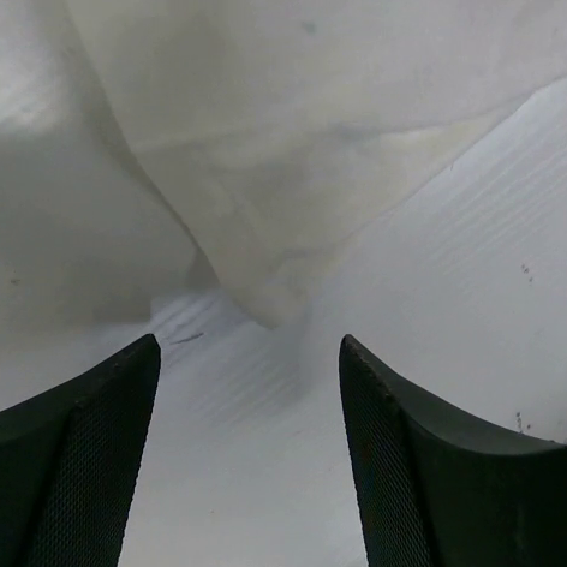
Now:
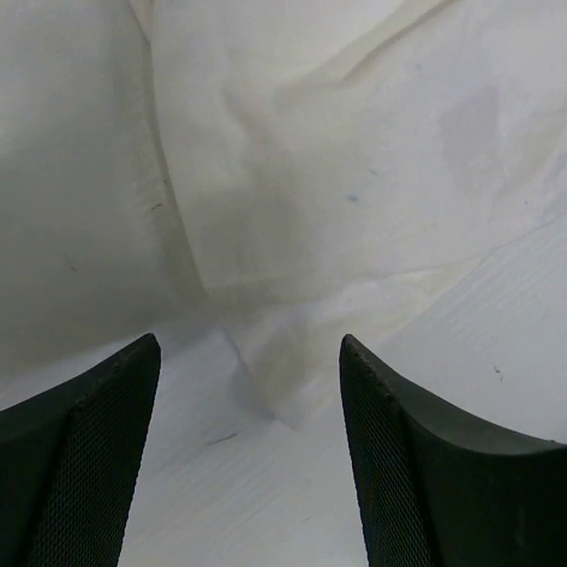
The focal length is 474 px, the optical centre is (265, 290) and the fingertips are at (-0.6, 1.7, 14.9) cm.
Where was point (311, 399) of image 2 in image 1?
[286, 296]
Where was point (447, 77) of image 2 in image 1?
out of view
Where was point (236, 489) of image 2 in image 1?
[210, 394]
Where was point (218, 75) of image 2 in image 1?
out of view
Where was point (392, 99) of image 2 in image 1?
out of view
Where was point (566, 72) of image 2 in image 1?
out of view
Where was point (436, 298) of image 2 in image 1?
[439, 170]
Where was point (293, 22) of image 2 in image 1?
out of view
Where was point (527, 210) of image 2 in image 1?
[559, 44]
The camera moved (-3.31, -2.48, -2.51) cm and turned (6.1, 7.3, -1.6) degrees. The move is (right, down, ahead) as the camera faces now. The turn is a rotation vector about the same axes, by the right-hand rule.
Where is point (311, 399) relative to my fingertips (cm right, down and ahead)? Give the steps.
Match in image 1: (286, 296)
Lens distortion: small
Corrected for the turn = (286, 296) rotated by (-6.1, -7.3, 1.6) degrees = (224, 347)
Disparity in x = 224 - 311 = -87 px
Pixels from centre = 224 - 265 = -41 px
Depth = (focal length × move right - pixels from centre × move ahead) / disparity = (474 × (-3.31) - (-41) × (-2.51)) / (-87) = (-1568.94 - 102.91) / (-87) = -1671.85 / (-87) = 19.2 cm
Right of the camera = (x - centre x) × depth / focal length = (311 - 265) × 19.2 / 474 = 1.9 cm
Down from the camera = (y - centre y) × depth / focal length = (399 - 290) × 19.2 / 474 = 4.4 cm
Offset = (right, down, depth) - fingertips = (1.9, 4.4, 19.2) - (-0.6, 1.7, 14.9) = (2.5, 2.7, 4.3) cm
Would closing now pinch that exact spot? no
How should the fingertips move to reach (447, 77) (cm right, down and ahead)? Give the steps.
Match in image 1: out of view, so can't triangulate
Depth by eye ≈ 16.5 cm
Right of the camera = (x - centre x) × depth / focal length = (447 - 265) × 16.5 / 474 = 6.3 cm
Down from the camera = (y - centre y) × depth / focal length = (77 - 290) × 16.5 / 474 = -7.4 cm
Offset = (right, down, depth) - fingertips = (6.3, -7.4, 16.5) - (-0.6, 1.7, 14.9) = (6.9, -9.1, 1.6) cm
Would closing now pinch that exact spot? no
